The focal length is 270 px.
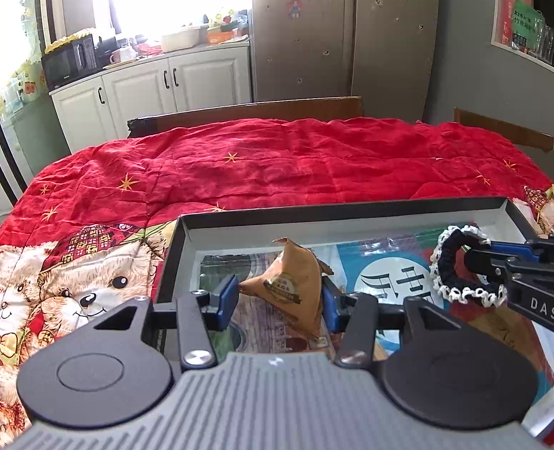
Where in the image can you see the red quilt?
[280,161]

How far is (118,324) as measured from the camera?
0.08 meters

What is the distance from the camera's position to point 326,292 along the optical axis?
125 mm

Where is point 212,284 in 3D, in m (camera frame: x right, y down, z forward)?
(-0.046, 0.043, 0.185)

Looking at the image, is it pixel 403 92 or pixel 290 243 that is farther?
pixel 403 92

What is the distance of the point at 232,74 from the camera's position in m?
1.32

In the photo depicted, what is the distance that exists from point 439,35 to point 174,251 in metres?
1.58

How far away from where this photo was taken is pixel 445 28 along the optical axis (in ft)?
2.88

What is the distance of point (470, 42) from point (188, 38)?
5.003 feet

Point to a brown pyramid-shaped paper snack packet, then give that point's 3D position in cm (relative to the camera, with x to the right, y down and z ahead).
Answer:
[292,282], at (0.8, 2.9, 13.0)

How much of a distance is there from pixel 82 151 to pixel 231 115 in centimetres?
28.2

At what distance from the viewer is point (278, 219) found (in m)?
0.20

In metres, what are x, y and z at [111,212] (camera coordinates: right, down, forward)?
(-0.183, -0.013, 0.253)

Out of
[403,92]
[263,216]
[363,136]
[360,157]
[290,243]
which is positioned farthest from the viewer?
[403,92]

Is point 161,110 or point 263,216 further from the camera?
point 161,110

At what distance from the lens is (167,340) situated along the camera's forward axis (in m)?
0.14

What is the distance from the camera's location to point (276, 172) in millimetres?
290

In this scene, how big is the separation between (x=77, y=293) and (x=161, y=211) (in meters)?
0.12

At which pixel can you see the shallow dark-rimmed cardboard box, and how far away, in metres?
[337,209], 0.200 metres

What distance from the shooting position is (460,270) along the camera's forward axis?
0.601 feet
